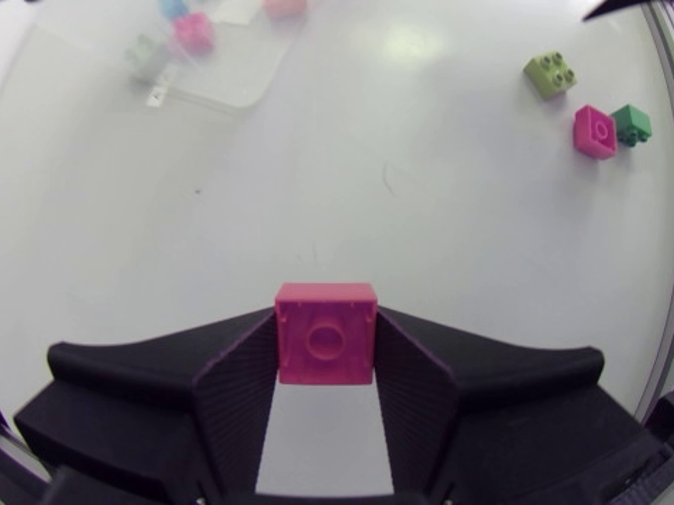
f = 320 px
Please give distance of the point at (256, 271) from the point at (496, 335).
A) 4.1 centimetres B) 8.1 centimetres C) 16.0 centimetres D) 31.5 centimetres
C
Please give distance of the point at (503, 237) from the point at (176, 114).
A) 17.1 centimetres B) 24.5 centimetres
B
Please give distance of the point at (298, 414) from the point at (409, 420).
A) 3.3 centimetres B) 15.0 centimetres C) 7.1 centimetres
B
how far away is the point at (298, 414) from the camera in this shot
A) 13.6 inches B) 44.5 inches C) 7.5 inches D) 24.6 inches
C
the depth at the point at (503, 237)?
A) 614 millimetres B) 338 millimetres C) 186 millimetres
C
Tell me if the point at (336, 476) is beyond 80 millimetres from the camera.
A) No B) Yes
B
